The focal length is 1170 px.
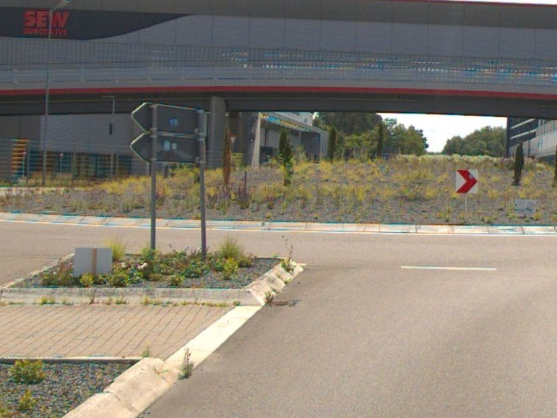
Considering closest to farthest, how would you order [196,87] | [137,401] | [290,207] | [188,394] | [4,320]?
[137,401] < [188,394] < [4,320] < [290,207] < [196,87]

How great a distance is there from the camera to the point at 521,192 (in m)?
31.2

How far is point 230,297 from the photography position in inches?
508

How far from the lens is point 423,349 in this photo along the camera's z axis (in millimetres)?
9831

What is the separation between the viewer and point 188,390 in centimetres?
812

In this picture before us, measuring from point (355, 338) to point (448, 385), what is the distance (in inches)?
98.6

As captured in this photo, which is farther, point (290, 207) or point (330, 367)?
point (290, 207)

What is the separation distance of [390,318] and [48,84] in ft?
206

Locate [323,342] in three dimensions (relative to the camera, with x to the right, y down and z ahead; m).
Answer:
(0.39, 1.11, 10.28)

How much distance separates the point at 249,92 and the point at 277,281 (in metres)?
58.6

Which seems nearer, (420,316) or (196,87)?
(420,316)

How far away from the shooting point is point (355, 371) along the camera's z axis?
29.0 feet

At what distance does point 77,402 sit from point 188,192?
2518 cm

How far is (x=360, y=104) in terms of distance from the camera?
236ft

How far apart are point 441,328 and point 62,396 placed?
458cm

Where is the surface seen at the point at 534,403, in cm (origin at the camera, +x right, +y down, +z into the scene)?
(168, 122, 755)

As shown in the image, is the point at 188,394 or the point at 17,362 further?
the point at 17,362

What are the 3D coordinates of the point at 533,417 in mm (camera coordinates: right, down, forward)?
(1573, 1235, 7119)

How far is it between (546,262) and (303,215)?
9.34 meters

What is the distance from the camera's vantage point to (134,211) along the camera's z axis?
2846 centimetres

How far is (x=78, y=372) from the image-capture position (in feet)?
27.2

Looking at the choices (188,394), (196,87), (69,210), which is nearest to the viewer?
(188,394)

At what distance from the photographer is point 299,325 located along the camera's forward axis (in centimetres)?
1135
